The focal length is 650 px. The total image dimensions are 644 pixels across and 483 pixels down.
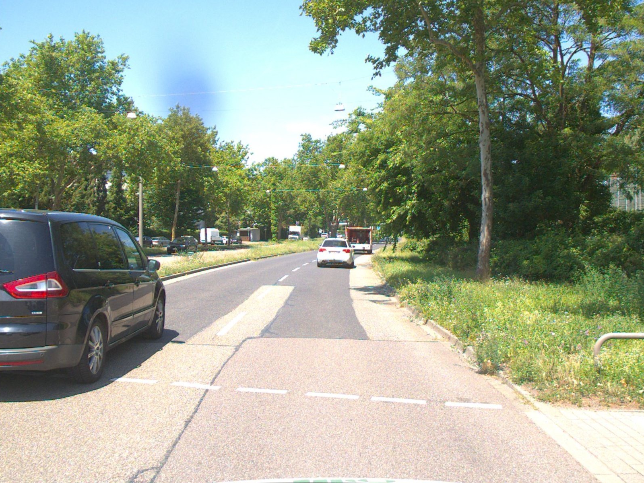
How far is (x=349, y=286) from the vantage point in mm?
18855

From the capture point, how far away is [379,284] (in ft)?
64.7

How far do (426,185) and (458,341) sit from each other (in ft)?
81.6

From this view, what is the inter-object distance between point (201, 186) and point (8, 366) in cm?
6247

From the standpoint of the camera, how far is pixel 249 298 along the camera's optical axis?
15124 mm

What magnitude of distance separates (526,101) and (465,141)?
112 inches

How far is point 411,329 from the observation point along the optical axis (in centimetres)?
1045

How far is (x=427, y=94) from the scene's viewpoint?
23.3 meters

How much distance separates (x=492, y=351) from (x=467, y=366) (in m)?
0.42

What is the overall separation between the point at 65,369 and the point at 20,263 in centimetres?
114

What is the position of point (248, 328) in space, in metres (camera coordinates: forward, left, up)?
(10.26, 1.15, -1.31)

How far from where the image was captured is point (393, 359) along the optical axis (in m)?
7.85

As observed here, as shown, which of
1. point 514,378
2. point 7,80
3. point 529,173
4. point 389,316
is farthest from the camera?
point 7,80

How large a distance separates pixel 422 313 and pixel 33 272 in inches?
324

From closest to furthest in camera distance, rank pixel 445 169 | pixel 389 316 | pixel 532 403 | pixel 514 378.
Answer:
1. pixel 532 403
2. pixel 514 378
3. pixel 389 316
4. pixel 445 169

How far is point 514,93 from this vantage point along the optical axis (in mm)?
25568

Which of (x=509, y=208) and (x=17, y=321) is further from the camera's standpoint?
(x=509, y=208)

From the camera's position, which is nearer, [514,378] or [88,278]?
[88,278]

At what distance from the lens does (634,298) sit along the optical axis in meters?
10.0

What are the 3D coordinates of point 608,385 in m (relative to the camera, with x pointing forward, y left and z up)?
(5.93, -2.59, -1.24)

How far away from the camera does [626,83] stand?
2098 cm

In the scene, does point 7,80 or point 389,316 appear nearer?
point 389,316

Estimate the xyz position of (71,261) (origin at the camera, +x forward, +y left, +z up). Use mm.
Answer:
(5916, 2301, -178)
